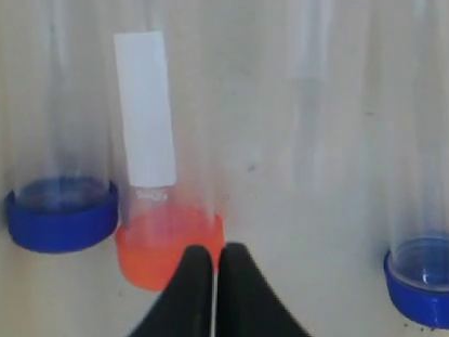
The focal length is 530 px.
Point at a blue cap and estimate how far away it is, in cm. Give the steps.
Pixel: (65, 214)
Endpoints: (7, 215), (117, 215)
Span in the image = 117 - 7 = 110 px
Actual span ≈ 3.4 cm
Distance = focal length · actual span / span in the image = 530 · 3.4 / 110 = 16.4 cm
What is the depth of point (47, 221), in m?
0.16
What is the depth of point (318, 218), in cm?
18.2
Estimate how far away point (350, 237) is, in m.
0.18
